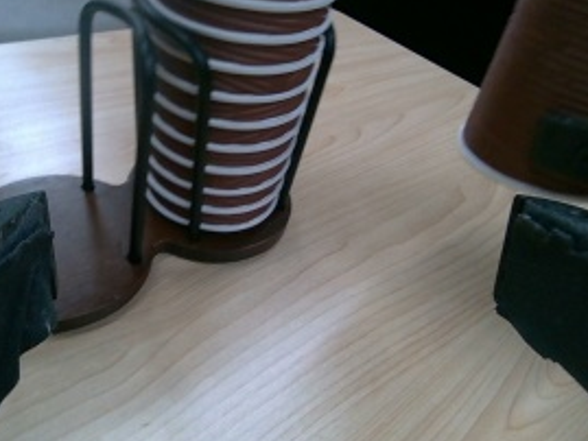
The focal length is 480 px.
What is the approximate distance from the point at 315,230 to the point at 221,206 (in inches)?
3.26

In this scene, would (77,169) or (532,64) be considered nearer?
(532,64)

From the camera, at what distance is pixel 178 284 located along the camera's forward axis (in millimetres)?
258

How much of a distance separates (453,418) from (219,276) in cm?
13.7

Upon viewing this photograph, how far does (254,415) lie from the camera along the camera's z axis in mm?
216

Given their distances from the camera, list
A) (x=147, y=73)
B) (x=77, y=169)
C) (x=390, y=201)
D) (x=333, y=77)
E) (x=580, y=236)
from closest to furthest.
(x=580, y=236)
(x=147, y=73)
(x=77, y=169)
(x=390, y=201)
(x=333, y=77)

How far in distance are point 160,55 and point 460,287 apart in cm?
22.6

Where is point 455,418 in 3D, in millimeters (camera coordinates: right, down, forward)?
(77, 95, 244)

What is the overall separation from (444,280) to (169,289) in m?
0.172

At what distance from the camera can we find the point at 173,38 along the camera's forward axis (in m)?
0.190

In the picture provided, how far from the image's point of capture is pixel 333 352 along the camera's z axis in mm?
253

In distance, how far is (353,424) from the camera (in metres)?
0.226

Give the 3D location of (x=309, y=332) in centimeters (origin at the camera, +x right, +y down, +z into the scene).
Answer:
(0.7, 6.0, 25.8)

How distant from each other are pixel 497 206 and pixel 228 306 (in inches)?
9.54

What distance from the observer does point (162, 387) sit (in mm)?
214

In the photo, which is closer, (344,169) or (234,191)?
(234,191)

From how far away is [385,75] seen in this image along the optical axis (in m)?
0.537

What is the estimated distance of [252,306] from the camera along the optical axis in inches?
10.26

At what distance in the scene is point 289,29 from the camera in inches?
7.77

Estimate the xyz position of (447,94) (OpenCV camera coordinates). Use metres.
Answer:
(0.163, -0.136, 0.536)

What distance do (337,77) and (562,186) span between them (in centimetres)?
31.5

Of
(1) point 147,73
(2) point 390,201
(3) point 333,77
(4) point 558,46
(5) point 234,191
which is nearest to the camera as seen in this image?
(1) point 147,73

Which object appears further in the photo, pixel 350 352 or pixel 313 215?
pixel 313 215
